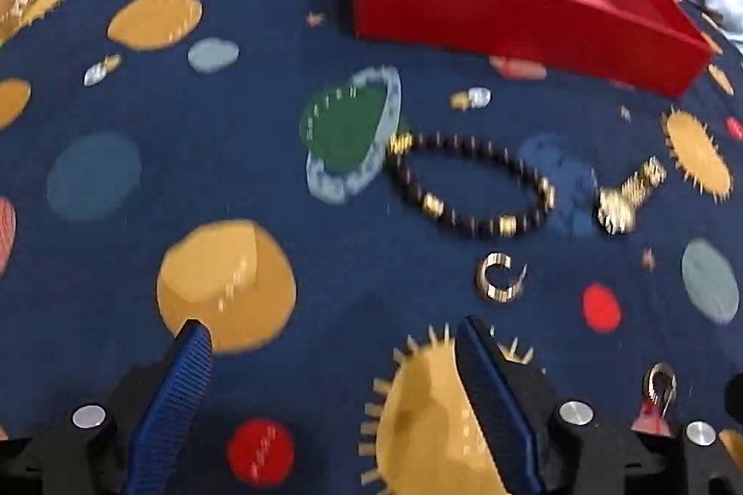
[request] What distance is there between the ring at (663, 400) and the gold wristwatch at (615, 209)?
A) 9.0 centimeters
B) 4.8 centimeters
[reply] A)
